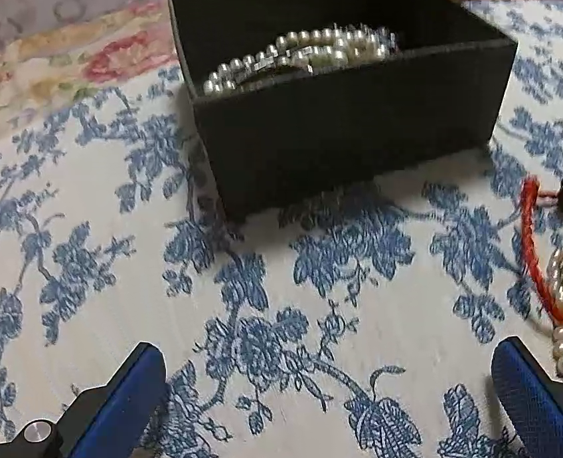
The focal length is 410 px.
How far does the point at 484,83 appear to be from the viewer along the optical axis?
0.470 ft

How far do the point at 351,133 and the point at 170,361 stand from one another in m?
0.10

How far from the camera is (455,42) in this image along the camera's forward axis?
16.8 cm

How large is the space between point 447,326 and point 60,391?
137 mm

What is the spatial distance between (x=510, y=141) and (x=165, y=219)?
165mm

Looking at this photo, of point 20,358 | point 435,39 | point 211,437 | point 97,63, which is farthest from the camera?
point 97,63

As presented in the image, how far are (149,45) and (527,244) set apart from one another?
3.357 ft

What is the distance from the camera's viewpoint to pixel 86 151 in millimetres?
205

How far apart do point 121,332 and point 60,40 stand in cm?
123.4

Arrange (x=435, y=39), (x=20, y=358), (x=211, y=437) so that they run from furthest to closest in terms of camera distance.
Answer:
1. (x=435, y=39)
2. (x=20, y=358)
3. (x=211, y=437)

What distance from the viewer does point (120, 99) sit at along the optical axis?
233mm

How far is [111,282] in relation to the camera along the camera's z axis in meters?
0.15

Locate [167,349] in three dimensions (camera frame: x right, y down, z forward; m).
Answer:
(-0.039, 0.040, 0.131)

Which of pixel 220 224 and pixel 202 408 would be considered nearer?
pixel 202 408

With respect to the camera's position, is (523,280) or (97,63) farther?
(97,63)

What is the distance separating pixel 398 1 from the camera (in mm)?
202

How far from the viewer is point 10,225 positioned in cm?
17.8

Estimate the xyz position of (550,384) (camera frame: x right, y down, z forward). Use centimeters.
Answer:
(6.3, 3.7, 7.6)

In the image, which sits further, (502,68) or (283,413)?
(502,68)

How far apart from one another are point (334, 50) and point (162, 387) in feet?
0.52

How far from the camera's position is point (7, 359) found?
13.2cm

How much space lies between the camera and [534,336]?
116mm

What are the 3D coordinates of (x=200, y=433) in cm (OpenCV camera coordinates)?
(-2.6, 6.2, 11.2)
